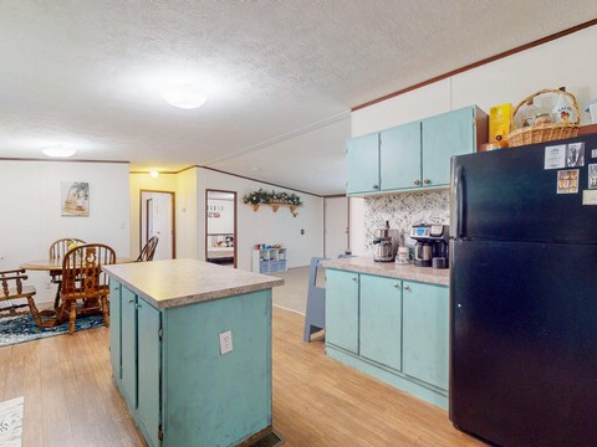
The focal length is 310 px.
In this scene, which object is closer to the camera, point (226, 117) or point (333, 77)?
point (333, 77)

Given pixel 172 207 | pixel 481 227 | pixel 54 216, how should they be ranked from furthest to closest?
pixel 172 207, pixel 54 216, pixel 481 227

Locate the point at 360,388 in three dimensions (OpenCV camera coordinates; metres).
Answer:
(0.46, 1.22, 2.24)

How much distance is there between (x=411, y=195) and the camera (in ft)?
8.74

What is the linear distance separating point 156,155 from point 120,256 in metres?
1.84

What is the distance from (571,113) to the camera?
1.58 m

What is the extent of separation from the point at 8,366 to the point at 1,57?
2418mm

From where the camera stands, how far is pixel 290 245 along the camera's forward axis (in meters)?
8.29

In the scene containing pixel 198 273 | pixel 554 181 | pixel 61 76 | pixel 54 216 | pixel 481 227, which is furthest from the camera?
pixel 54 216

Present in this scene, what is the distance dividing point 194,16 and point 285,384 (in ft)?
8.15

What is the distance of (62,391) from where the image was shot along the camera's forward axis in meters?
2.29

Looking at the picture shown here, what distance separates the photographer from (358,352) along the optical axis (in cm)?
249

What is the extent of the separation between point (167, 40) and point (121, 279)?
149 centimetres

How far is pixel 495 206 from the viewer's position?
1520mm

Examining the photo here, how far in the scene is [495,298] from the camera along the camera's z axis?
4.97 feet

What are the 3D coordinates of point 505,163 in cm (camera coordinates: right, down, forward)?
(105, -30, 149)

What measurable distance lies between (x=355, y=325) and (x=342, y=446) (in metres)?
0.95

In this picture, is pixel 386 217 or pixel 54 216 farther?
pixel 54 216

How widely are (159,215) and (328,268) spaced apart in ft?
20.6

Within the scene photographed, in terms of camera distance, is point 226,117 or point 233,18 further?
point 226,117

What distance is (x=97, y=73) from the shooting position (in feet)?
7.70

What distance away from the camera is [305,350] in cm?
293

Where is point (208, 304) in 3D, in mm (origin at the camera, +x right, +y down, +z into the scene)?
(-433, 397, 1515)
